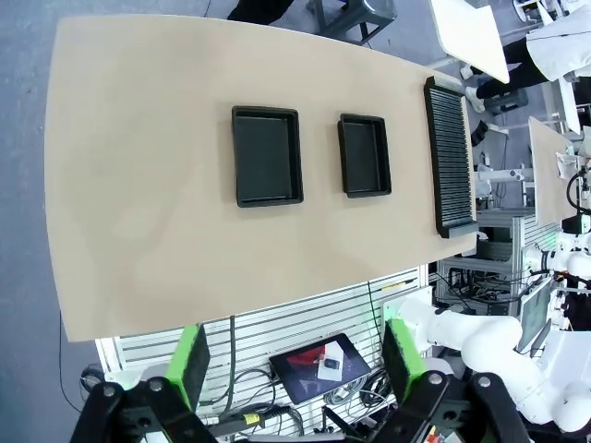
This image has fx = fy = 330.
camera depth of point <496, 138> (m) ... 2.80
point <100, 291> distance to camera (m) ... 0.50
farther object (point <89, 344> | point <143, 341>) ... point <89, 344>
point <136, 425> distance from viewpoint (m) ... 0.09
